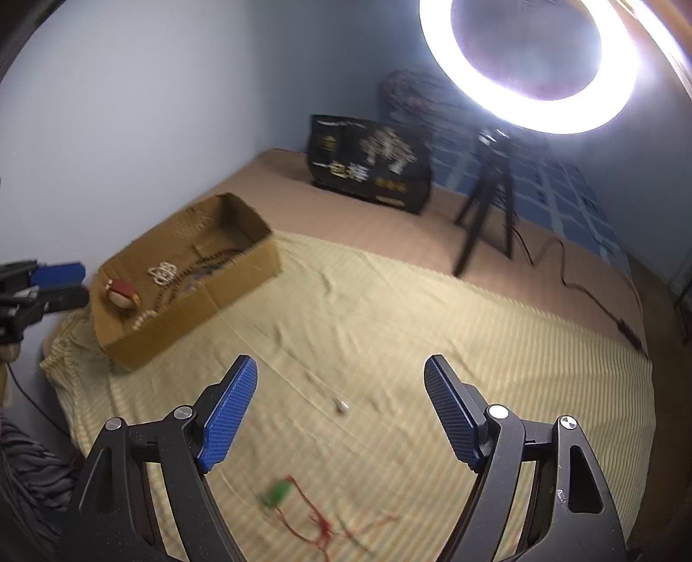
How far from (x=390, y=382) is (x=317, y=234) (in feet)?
0.823

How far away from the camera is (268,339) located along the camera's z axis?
0.278 metres

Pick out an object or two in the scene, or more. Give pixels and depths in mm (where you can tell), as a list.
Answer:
- green pendant (277, 493): 172 mm
- wall (130, 108)
- black tripod (487, 195): 289 mm
- black printed bag (370, 175): 430 mm
- yellow striped bedsheet (433, 337): 272 mm
- brown bed cover (346, 216): 434 mm

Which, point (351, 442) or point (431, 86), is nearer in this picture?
point (351, 442)

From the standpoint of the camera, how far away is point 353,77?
29.12 inches

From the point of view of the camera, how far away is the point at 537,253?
369 millimetres

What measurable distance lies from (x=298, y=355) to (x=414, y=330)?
12.6cm

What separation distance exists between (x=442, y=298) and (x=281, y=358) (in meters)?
0.199

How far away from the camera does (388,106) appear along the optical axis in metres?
0.957

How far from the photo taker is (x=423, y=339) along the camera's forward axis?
0.273 m

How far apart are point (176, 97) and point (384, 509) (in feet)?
2.293

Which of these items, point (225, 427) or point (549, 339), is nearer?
point (225, 427)

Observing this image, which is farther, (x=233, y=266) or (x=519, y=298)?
(x=519, y=298)

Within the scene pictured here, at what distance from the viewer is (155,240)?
333 millimetres

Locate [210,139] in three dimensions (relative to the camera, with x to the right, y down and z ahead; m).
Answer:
(-0.292, -0.332, 0.479)

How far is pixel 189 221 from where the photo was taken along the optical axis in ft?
1.192

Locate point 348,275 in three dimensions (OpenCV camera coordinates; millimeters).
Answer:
(10, -15, 338)

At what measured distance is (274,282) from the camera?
13.09 inches
